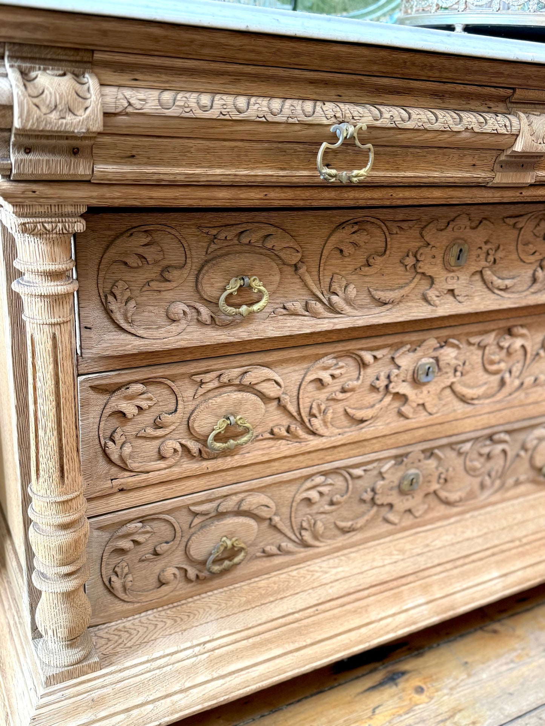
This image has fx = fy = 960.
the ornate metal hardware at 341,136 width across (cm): 7.4
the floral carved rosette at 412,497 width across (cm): 14.7
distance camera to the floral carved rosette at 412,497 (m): 1.707
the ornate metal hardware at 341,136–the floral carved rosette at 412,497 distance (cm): 73.9
